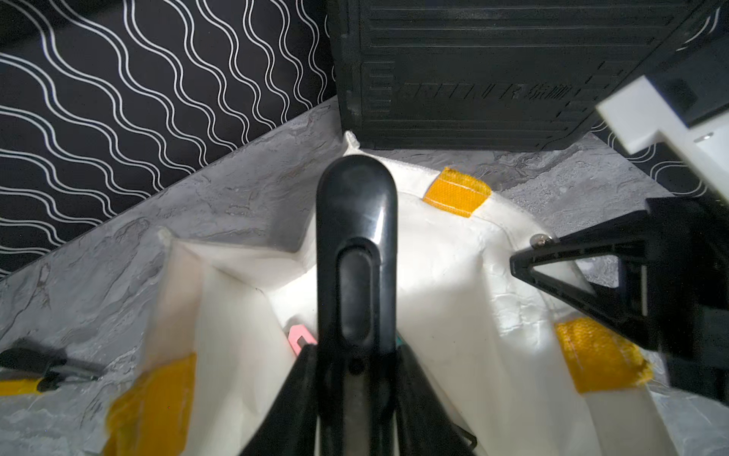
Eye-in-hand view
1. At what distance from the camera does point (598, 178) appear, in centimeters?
40.0 centimeters
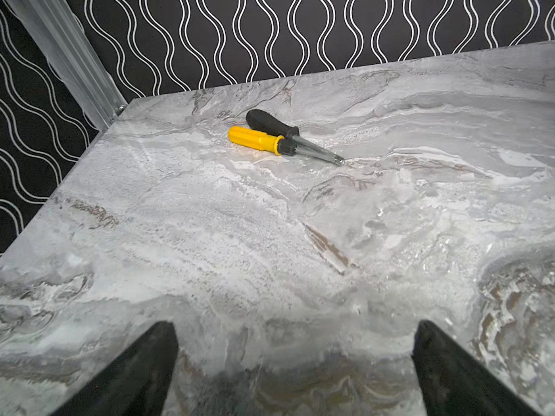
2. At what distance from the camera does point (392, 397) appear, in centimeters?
13.7 centimeters
